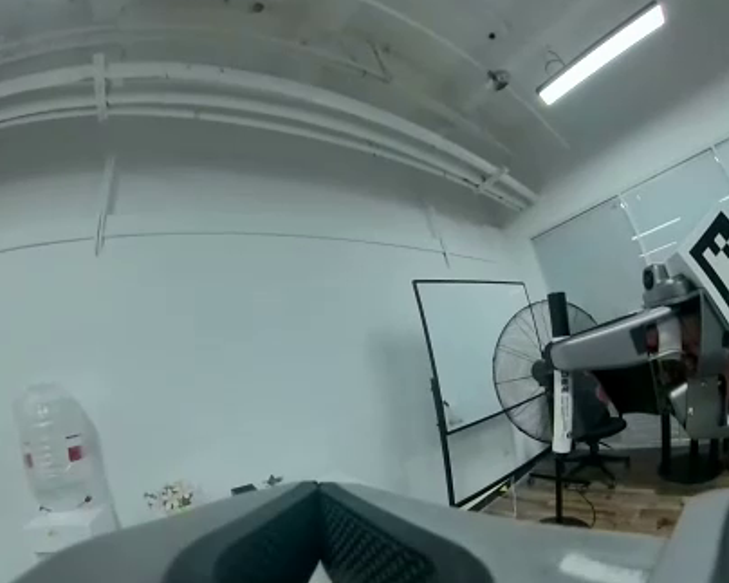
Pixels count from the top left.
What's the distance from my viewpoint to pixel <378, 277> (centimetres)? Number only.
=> 187.1
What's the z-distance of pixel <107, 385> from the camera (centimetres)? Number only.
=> 80.7
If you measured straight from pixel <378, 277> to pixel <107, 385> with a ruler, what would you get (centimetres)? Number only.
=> 166.6
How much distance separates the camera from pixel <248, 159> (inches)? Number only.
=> 67.1
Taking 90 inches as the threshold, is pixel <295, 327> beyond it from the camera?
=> Nope
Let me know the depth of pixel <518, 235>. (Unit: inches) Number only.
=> 122.6
